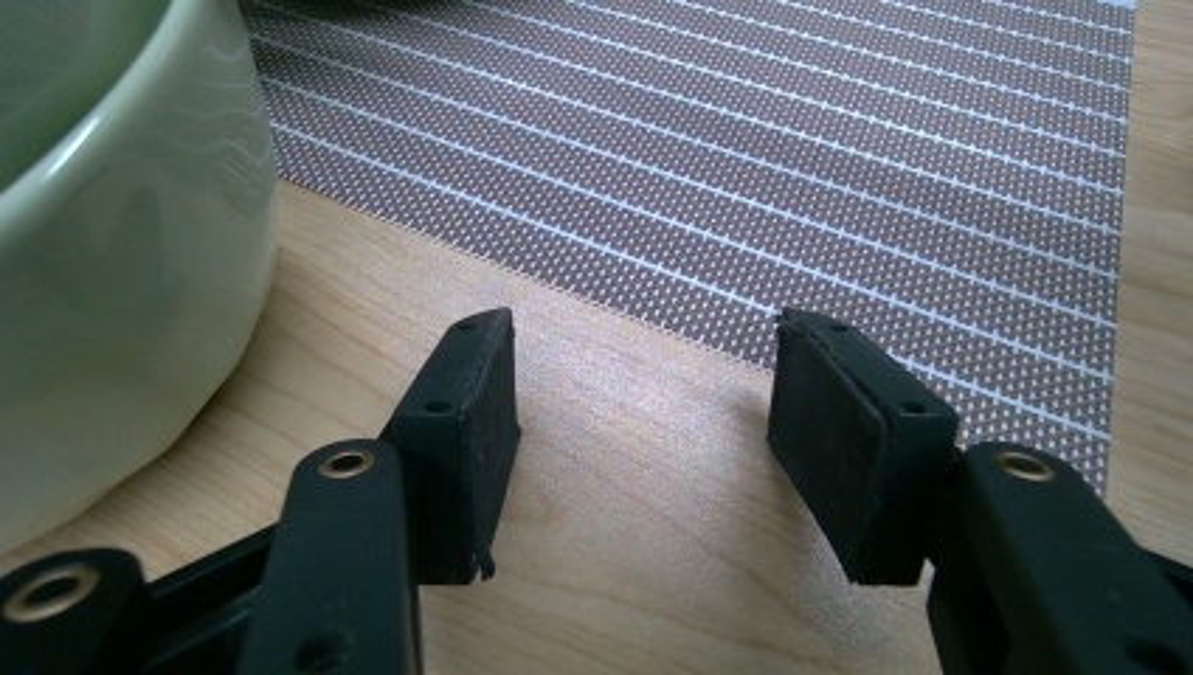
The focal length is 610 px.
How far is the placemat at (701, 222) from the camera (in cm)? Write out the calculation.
Physical span ≈ 16.6 cm
Edges: (350, 203), (1117, 245)
Apparent span = √((1117 - 350)² + (245 - 203)²) = 768 px
Depth = focal length × physical span / apparent span = 610 × 16.6 / 768 = 13.2 cm
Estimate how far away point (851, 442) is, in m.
0.075
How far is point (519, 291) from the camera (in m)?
0.124
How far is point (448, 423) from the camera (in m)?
0.067
